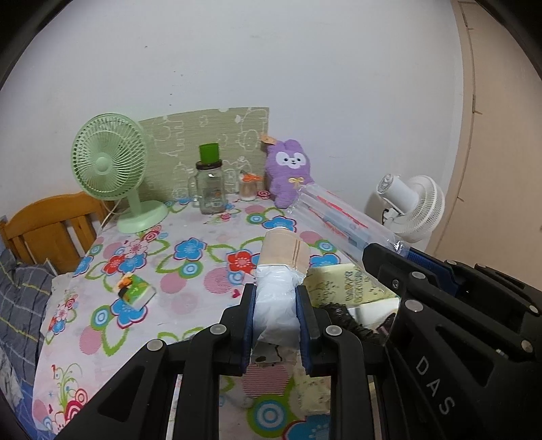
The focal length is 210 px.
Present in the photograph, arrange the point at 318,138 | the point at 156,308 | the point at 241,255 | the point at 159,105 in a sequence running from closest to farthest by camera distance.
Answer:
the point at 156,308 → the point at 241,255 → the point at 159,105 → the point at 318,138

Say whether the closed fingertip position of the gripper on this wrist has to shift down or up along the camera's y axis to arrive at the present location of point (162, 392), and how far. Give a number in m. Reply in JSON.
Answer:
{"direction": "down", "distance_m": 0.018}

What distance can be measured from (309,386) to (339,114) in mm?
749

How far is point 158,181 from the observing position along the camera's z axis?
596 millimetres

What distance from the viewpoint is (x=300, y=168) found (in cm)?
57.7

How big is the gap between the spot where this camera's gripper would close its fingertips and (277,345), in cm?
4.4

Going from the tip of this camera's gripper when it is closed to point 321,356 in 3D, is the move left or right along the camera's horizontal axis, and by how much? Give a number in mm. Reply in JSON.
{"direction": "right", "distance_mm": 18}

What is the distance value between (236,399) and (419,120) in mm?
1107

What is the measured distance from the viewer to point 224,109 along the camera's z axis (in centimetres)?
53.1

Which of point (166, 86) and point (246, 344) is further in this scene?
point (166, 86)

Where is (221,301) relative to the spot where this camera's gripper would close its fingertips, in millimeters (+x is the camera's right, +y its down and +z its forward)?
(-83, 68, 186)

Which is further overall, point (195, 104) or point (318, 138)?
point (318, 138)

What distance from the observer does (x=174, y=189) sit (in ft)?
2.059

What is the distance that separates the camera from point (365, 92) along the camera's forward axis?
0.569 m

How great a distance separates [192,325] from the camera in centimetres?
27.3

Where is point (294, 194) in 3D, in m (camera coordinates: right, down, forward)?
(0.059, -0.117, 0.571)

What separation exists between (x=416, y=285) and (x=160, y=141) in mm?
691

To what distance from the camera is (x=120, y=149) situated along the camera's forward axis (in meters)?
0.328

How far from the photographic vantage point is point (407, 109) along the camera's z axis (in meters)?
0.623

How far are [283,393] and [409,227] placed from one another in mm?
693

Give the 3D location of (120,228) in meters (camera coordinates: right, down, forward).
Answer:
(-0.435, -0.024, 0.476)

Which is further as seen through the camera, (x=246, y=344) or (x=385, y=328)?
(x=385, y=328)

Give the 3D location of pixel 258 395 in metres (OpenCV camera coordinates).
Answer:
(-0.017, 0.189, 0.195)

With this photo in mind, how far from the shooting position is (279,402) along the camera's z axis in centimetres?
18.7

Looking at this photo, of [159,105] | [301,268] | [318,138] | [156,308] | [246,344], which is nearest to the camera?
[246,344]

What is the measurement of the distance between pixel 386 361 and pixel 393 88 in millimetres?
921

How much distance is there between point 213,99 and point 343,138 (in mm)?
461
